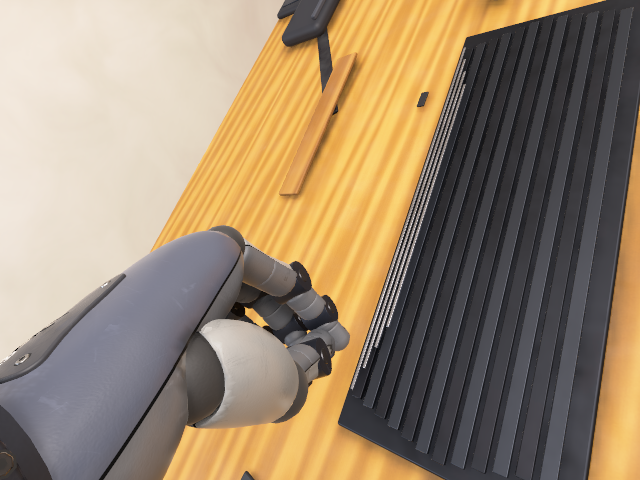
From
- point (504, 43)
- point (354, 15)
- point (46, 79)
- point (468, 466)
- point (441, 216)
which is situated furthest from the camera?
point (46, 79)

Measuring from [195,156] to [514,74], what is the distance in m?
1.807

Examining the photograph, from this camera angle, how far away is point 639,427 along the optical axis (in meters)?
0.288

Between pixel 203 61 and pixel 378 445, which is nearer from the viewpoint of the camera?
pixel 378 445

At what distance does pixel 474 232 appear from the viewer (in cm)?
41.8

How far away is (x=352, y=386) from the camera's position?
0.407 m

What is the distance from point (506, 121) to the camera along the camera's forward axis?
46.2 centimetres

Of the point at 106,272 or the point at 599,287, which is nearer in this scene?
the point at 599,287

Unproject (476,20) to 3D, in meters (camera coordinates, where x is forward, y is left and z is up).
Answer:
(0.607, -0.252, 0.353)

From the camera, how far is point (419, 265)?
44.2 cm

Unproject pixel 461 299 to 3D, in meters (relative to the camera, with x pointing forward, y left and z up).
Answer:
(0.392, -0.147, -0.062)

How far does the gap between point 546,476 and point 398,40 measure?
69.2 cm

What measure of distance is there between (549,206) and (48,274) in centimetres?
183.0

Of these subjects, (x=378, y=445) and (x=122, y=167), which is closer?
(x=378, y=445)

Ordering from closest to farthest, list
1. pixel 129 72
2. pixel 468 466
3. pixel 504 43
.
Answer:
pixel 468 466 < pixel 504 43 < pixel 129 72

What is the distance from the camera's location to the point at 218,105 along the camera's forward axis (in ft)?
6.899

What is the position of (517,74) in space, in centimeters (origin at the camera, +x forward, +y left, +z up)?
(48.6, -25.5, 21.3)

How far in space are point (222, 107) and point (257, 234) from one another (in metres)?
1.685

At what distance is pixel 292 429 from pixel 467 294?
0.856ft

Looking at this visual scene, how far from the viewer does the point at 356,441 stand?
1.326ft

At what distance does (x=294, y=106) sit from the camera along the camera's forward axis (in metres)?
0.807

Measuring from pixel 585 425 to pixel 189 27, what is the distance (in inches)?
87.96

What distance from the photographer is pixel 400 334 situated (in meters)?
0.412
